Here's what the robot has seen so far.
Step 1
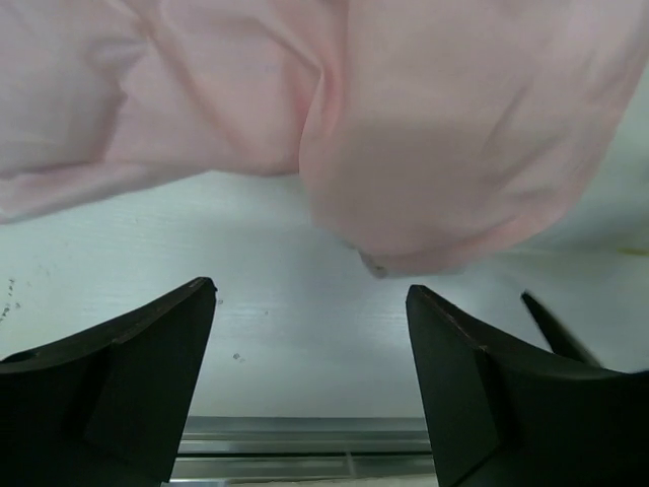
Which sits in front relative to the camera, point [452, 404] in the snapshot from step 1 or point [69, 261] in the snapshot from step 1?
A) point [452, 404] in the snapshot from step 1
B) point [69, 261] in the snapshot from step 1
A
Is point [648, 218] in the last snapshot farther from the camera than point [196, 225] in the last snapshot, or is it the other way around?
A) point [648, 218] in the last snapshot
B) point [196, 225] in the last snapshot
A
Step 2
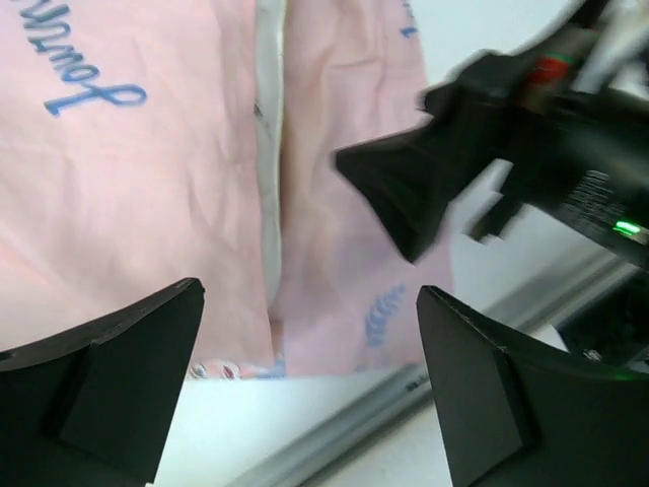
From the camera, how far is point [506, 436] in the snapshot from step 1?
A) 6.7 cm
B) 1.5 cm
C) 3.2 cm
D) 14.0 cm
A
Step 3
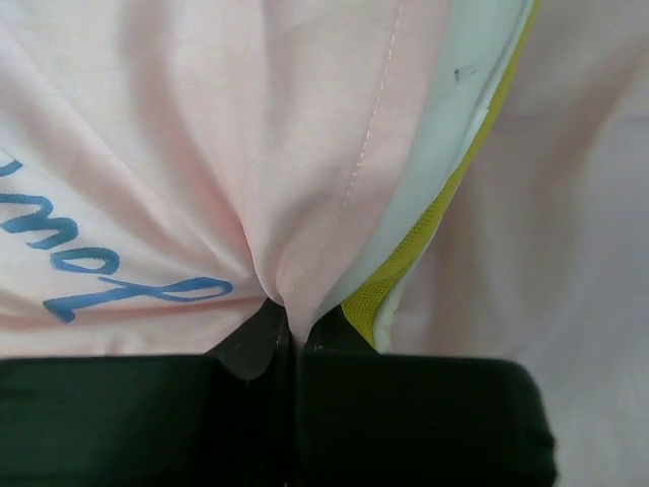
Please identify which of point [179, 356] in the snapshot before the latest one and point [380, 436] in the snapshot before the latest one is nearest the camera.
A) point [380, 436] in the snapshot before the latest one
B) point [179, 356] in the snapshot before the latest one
B
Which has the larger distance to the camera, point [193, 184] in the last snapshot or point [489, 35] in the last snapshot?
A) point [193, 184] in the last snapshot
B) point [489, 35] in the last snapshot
A
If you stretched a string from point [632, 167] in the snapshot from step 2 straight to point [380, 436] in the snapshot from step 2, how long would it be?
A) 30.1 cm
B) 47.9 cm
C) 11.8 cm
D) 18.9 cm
A
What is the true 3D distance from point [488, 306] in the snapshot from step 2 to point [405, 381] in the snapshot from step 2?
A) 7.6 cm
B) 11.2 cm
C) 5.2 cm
B
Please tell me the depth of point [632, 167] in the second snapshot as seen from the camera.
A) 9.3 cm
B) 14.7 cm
B
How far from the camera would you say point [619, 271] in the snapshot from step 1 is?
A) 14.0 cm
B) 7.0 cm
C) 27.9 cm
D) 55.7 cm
C
